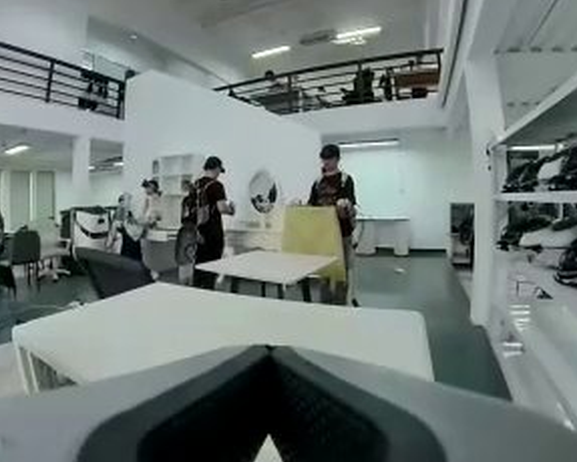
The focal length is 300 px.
Which has the lower depth value, the white table at pixel (222,326) or the surface at (286,43)? Answer: That would be the white table at pixel (222,326).
what depth is the surface at (449,49) at
(in metres) Answer: Depth: 2.63 meters.
Compared with the surface at (63,19), is the surface at (348,402) closer to the camera? Answer: yes
Say which is nearer to the lens: the surface at (467,294) or the surface at (83,83). Answer: Pretty sure it's the surface at (467,294).
Quick one: depth of the surface at (151,171)? (in metres) Answer: That's 4.68 meters.
